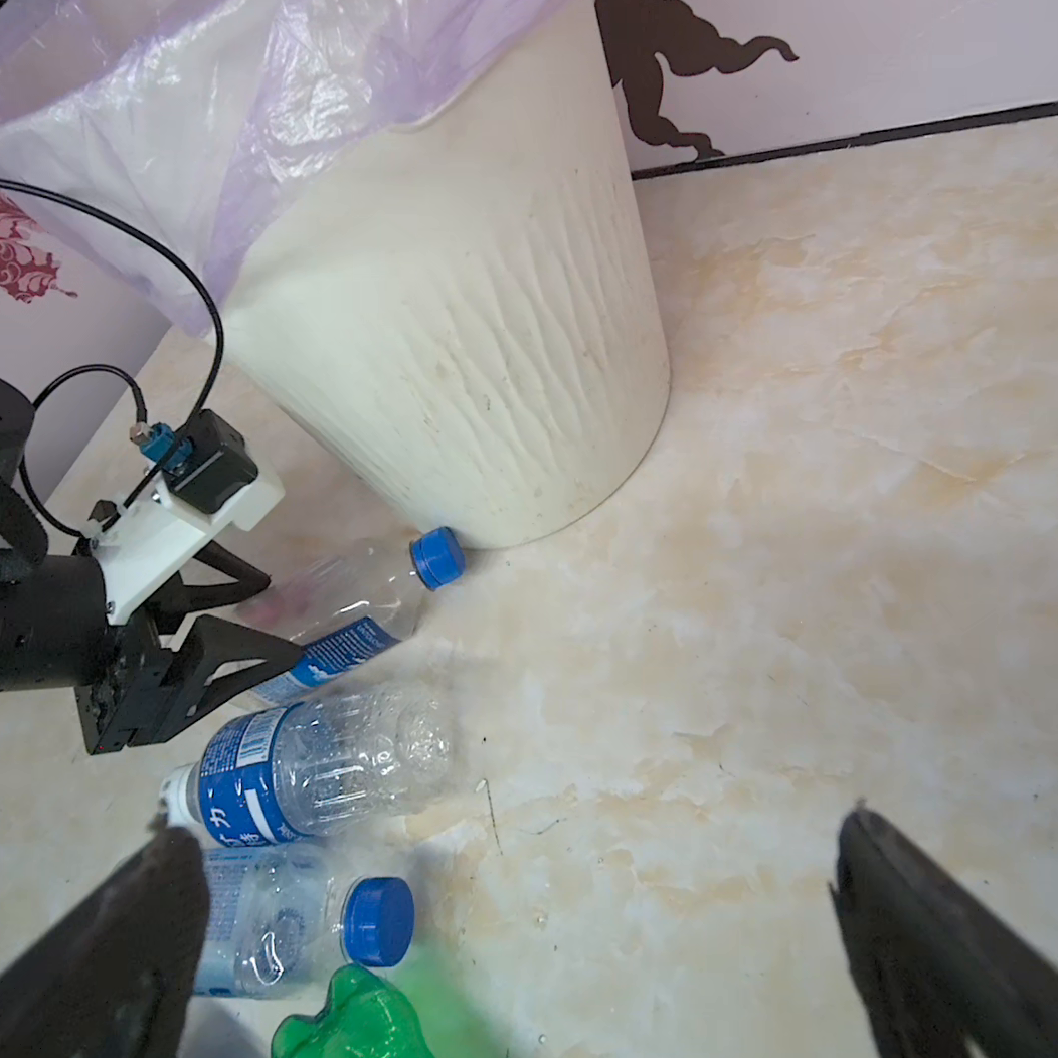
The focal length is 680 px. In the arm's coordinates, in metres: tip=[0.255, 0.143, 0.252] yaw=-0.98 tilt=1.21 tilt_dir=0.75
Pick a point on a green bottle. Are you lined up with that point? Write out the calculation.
Green bottle: pixel (355, 1053)
Going straight down, the gripper lands at: (752, 1002)
Offset right in the picture ≈ -0.154 m
Offset up in the picture ≈ -0.012 m
Picture right, in the arm's axes = (cos(yaw), sin(yaw)) = (cos(-0.98), sin(-0.98)) = (0.557, -0.830)
Picture up, in the arm's axes = (-sin(yaw), cos(yaw)) = (0.830, 0.557)
Move = offset right × picture right + offset up × picture up = -0.154 × (0.557, -0.830) + (-0.012) × (0.830, 0.557) = (-0.096, 0.121) m
Target = tip + move = (0.255, 0.143) + (-0.096, 0.121) = (0.159, 0.264) m
Distance to move = √((-0.096)² + 0.121²) = 0.154 m
Lined up (within 0.02 m)? 0.154 ≥ 0.02, so no
